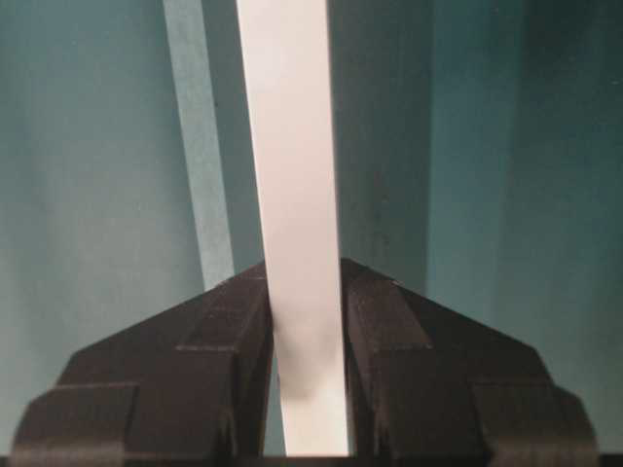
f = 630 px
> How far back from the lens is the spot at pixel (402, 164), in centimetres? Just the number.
22.0
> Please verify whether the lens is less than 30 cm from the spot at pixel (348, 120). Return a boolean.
True
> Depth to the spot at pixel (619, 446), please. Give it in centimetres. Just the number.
26.6
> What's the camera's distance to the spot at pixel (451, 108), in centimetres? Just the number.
21.2
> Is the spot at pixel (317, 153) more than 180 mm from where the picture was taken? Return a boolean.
False
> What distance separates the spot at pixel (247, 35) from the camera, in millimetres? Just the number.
109
